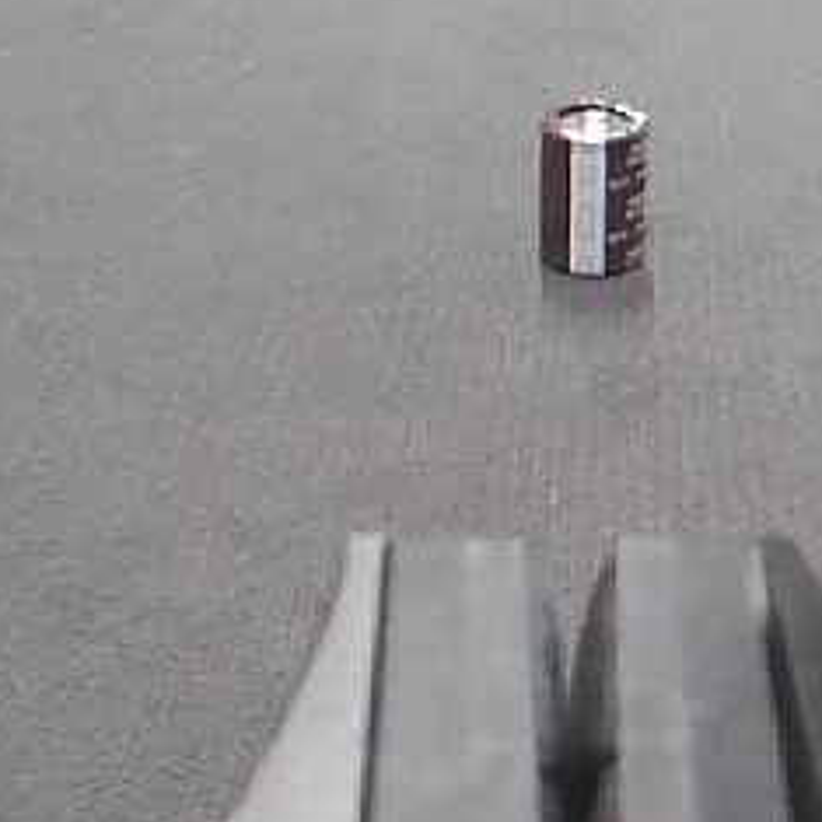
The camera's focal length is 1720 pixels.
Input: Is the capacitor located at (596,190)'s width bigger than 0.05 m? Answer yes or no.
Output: No.
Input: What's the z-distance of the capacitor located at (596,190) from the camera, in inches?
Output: 18.6
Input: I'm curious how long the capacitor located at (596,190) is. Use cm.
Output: 4.9
